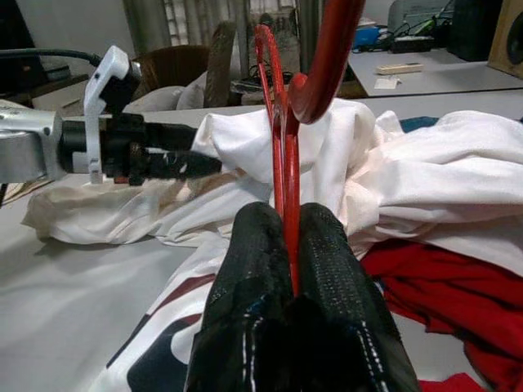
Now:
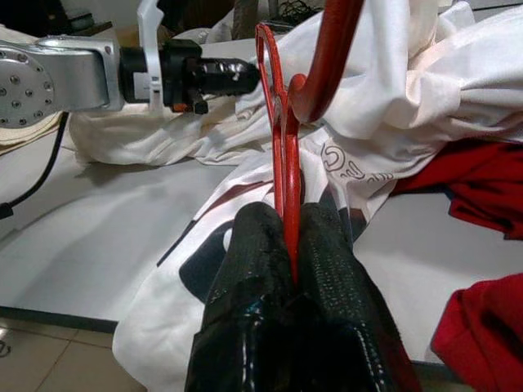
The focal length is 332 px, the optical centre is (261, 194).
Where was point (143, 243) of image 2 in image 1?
[97, 333]
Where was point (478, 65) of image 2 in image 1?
[393, 186]
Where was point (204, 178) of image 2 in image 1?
[163, 260]
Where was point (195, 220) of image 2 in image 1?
[149, 315]
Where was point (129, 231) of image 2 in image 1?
[84, 319]
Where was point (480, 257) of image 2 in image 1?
hidden
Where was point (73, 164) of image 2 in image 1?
[33, 239]
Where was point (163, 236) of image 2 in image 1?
[117, 325]
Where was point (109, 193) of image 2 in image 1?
[67, 275]
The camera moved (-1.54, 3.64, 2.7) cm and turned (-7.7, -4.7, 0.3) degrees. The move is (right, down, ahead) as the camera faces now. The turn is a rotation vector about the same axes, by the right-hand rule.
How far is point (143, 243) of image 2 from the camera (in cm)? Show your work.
Same point in image 1: (97, 333)
Lens distortion: small
Corrected for the turn = (97, 333) rotated by (7.7, 4.7, -0.3) degrees = (137, 280)
Disparity in y = 280 - 243 = 37 px
Pixels from centre = 280 - 194 = 86 px
Depth = (focal length * move down - pixels from centre * move ahead) / disparity = (332 * 3.64 - 86 * 2.7) / 37 = (1208.48 - 232.2) / 37 = 976.28 / 37 = 26.4 cm
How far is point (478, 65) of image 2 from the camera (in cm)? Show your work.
Same point in image 1: (393, 186)
Lens distortion: small
Corrected for the turn = (393, 186) rotated by (7.7, 4.7, -0.3) degrees = (428, 139)
Disparity in y = 139 - 65 = 74 px
Pixels from centre = 139 - 194 = -55 px
Depth = (focal length * move down - pixels from centre * move ahead) / disparity = (332 * 3.64 - (-55) * 2.7) / 74 = (1208.48 - (-148.5)) / 74 = 1356.98 / 74 = 18.3 cm
